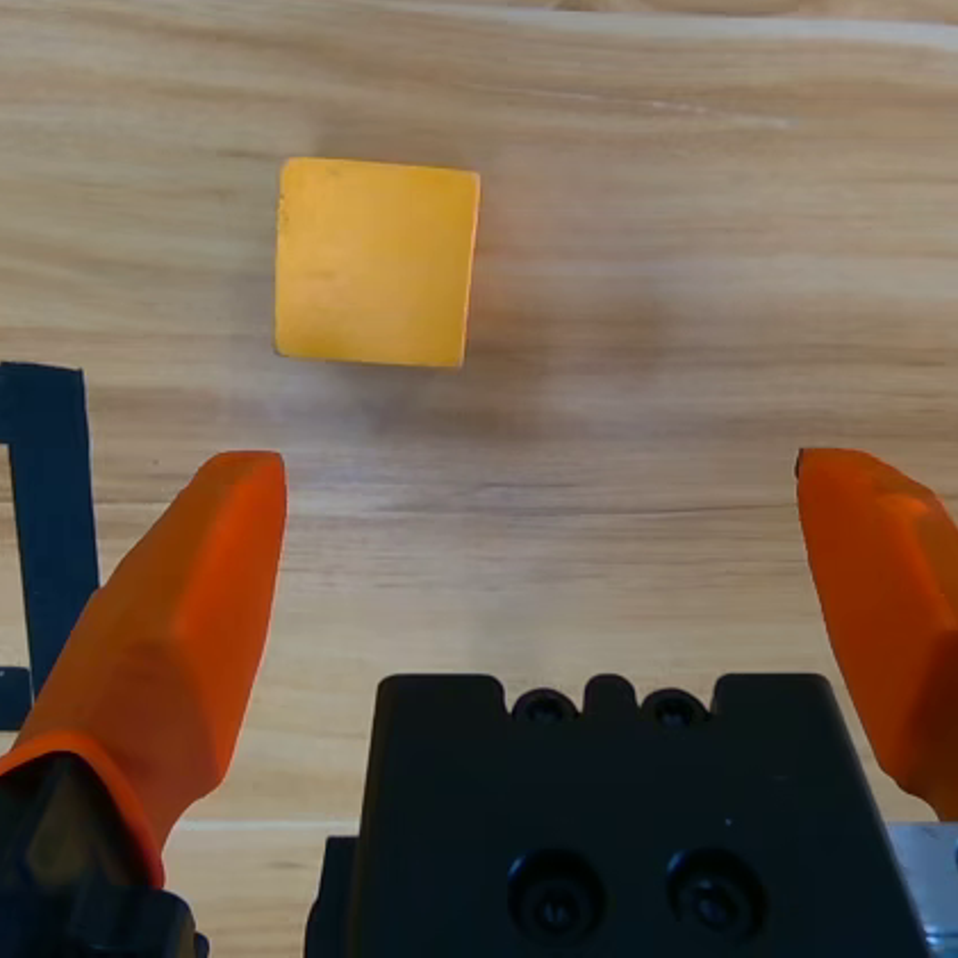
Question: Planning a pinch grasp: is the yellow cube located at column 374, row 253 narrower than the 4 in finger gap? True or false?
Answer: true

